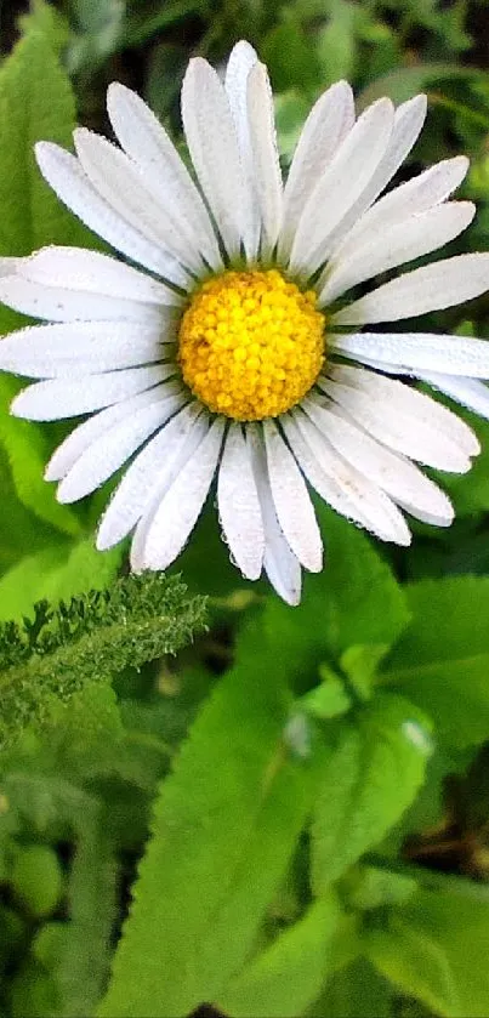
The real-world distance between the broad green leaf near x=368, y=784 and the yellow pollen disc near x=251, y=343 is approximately 2.8 cm.
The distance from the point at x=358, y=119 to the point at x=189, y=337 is 1.7 cm.
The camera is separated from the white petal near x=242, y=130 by 9.3 cm.
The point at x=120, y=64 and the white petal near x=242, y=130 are 5.1 cm apart.
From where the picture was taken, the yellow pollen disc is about 9.6 cm away.
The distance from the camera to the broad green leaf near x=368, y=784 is 10.7 cm.
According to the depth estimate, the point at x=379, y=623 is 11.1 cm from the camera.
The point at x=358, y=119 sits 8.8 cm from the camera.
